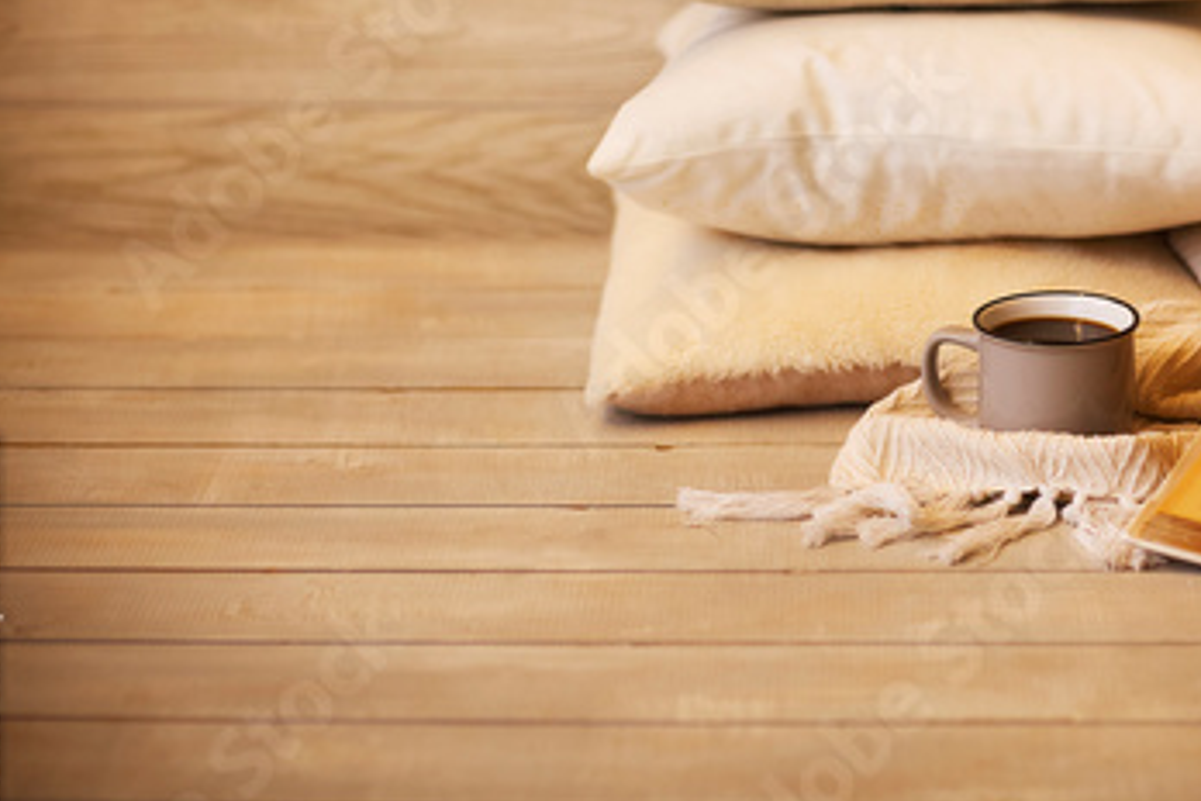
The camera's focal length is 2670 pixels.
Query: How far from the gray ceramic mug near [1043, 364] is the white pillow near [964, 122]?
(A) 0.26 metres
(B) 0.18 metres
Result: B
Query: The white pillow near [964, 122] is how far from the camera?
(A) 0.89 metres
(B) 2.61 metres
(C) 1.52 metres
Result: C
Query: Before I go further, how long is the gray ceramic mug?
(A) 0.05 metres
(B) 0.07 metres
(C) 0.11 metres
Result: C
